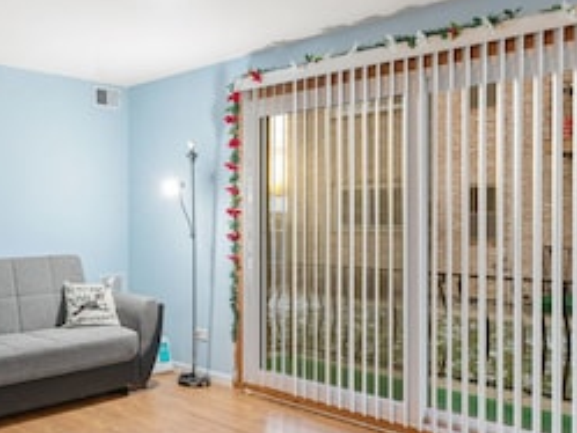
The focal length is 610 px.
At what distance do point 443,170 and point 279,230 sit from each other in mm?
1231

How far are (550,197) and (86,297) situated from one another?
3056 millimetres

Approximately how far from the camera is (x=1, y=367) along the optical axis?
349cm

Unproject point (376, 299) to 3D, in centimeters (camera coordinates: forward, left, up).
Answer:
(408, -50, -53)

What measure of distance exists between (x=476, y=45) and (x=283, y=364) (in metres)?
2.42

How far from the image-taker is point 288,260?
453cm

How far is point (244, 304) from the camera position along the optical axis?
186 inches

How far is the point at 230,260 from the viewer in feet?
15.9

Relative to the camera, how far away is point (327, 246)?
4293mm

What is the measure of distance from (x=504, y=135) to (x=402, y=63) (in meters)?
0.75

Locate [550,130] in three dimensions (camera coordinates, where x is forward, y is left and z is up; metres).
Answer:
(3.53, -1.25, 0.43)

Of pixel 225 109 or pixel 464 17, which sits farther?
pixel 225 109

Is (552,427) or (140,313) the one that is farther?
(140,313)

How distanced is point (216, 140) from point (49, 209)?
59.8 inches

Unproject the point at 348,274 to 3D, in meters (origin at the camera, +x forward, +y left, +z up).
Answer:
(4.20, -0.34, -0.38)

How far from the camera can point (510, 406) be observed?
12.6 ft

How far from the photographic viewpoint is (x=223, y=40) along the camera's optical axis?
14.3ft

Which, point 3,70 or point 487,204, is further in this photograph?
point 3,70

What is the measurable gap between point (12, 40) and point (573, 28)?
10.8ft

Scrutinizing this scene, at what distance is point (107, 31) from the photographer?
392 centimetres

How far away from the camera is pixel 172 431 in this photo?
12.2ft
